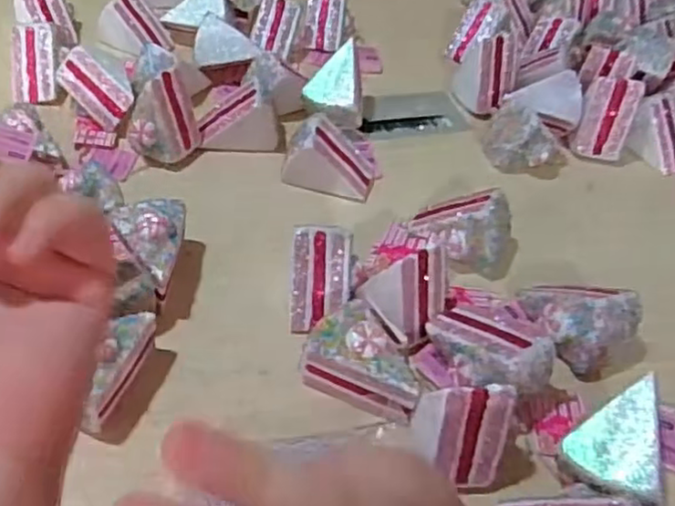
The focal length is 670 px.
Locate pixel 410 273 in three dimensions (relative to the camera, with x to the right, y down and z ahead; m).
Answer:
(0.053, 0.016, 0.529)

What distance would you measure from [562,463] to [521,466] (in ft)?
0.12

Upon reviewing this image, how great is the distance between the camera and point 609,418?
486 millimetres

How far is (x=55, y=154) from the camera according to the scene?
611 mm

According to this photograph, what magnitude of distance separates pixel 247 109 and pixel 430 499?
568mm

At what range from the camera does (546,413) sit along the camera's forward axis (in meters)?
0.55

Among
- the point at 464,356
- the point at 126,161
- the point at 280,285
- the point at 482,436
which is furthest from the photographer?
the point at 126,161

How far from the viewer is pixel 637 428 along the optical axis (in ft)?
1.57

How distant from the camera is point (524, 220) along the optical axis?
716 mm

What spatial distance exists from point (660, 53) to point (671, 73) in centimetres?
2.9

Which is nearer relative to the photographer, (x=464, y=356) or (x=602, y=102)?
(x=464, y=356)

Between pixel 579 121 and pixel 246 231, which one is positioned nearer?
pixel 246 231

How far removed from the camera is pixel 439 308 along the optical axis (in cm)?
56.6

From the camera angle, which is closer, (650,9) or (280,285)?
(280,285)

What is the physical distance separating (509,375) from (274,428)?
17.2 centimetres

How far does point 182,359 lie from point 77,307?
32.4 centimetres

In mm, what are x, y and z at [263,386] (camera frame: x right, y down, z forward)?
(-59, 104, 526)

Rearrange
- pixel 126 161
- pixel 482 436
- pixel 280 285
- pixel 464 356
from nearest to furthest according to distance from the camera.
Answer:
pixel 482 436, pixel 464 356, pixel 280 285, pixel 126 161

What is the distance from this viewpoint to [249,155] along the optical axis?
0.71 meters

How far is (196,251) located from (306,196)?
0.14m

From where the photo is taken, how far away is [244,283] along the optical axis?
597 mm

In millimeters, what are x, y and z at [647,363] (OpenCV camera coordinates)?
(261, 94, 623)

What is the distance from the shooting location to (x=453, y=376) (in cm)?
52.3
